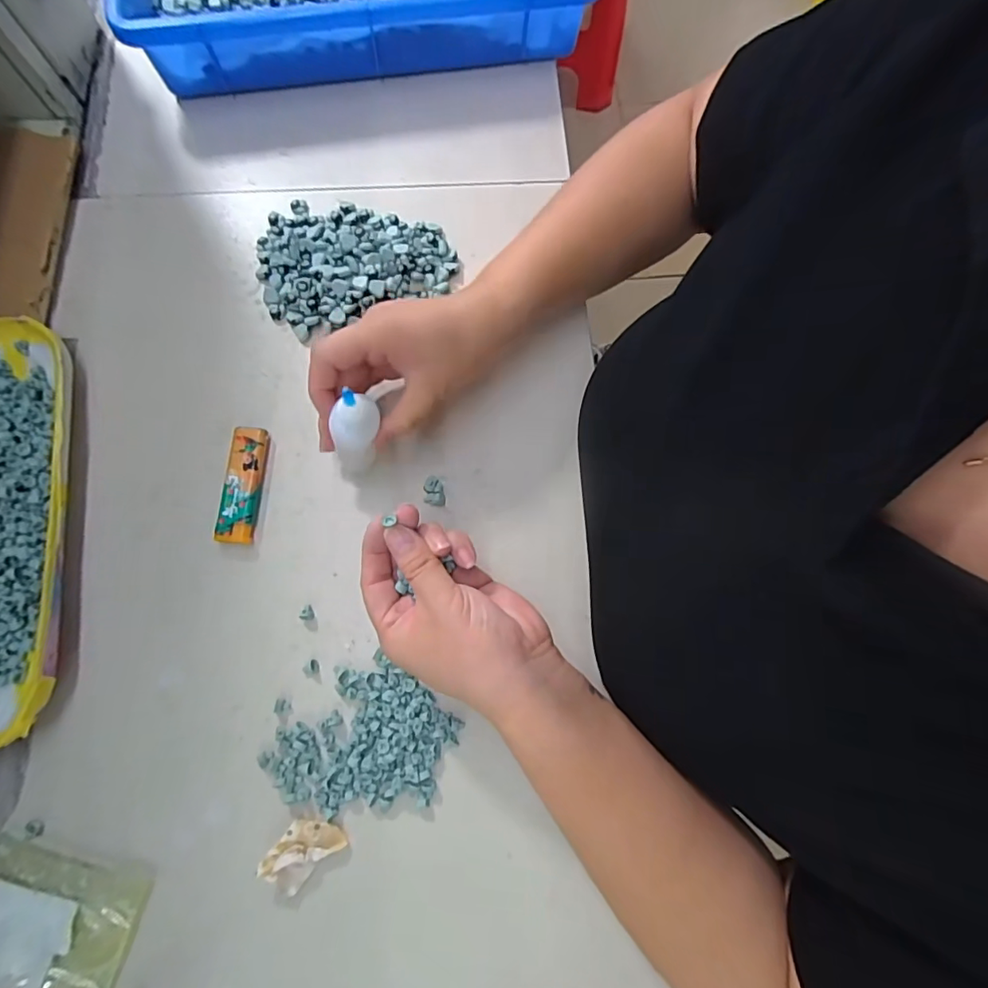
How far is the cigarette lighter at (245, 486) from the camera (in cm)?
34.5
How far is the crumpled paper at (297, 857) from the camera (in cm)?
29.5
